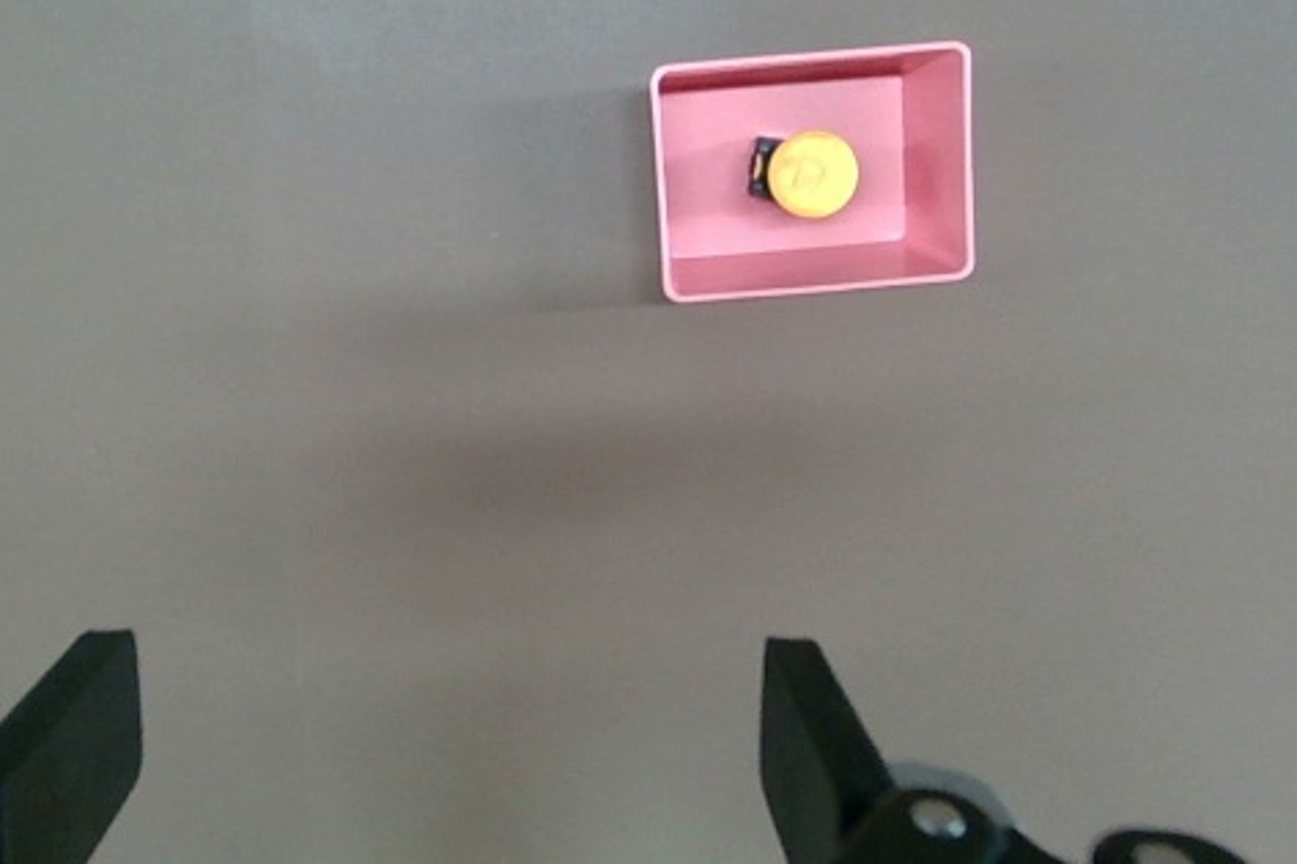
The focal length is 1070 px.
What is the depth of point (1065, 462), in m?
0.58
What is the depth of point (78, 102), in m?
0.55
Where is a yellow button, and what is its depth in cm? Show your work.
Pixel: (813, 171)
Opposite edges: (769, 175), (856, 175)
Size in the image = 856 - 769 = 87 px
Physical size: about 3.9 cm
Distance from the camera = focal length * physical size / size in the image = 1070 * 3.9 / 87 = 48.0 cm
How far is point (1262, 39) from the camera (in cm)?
54.0
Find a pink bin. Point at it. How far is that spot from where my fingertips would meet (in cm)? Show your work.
Where the fingertips would meet: pixel (460, 665), depth: about 16.4 cm
Pink bin: pixel (892, 97), depth: about 54.4 cm
Forward = object depth - fingertip depth = 54.4 - 16.4 = 38.0 cm
Right of the fingertips: about 19.7 cm
Down from the fingertips: about -15.3 cm
Total distance = sqrt(forward^2 + right^2 + down^2) = sqrt(38.0^2 + 19.7^2 + (-15.3)^2) = 45.5 cm
